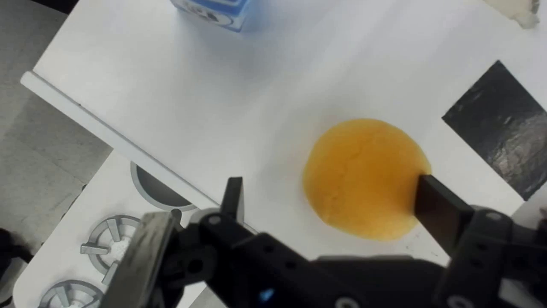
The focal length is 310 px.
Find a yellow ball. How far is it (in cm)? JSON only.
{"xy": [363, 180], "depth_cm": 15.3}
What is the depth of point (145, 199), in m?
0.584
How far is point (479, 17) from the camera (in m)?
0.199
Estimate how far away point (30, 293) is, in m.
0.615
